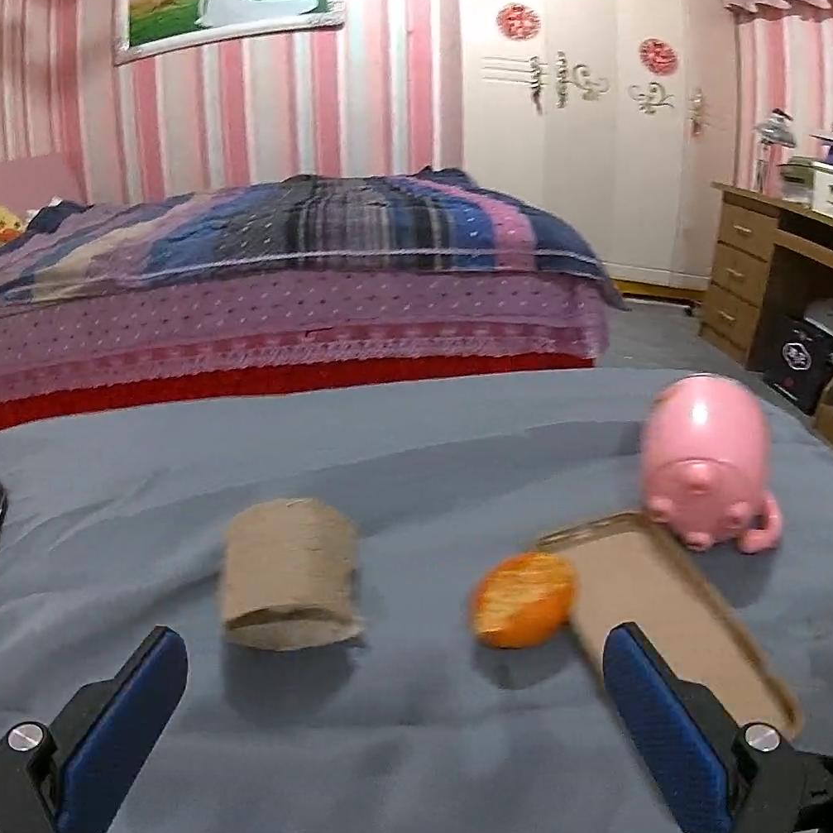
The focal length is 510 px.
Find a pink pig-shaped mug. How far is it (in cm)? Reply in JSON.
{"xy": [706, 476], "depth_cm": 20.5}
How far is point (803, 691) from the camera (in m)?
0.157
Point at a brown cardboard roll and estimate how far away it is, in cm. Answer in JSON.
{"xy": [290, 576], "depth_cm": 18.3}
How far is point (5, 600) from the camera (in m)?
0.202
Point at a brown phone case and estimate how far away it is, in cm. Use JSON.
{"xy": [665, 616], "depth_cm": 19.8}
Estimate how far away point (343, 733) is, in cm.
16.7
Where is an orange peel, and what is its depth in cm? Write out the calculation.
Position in the image: (524, 600)
Endpoints: (523, 552), (523, 648)
Apparent size = 648 - 552 = 96 px
Physical size ≈ 3.8 cm
Depth = focal length · physical size / apparent size = 510 · 3.8 / 96 = 20.2 cm
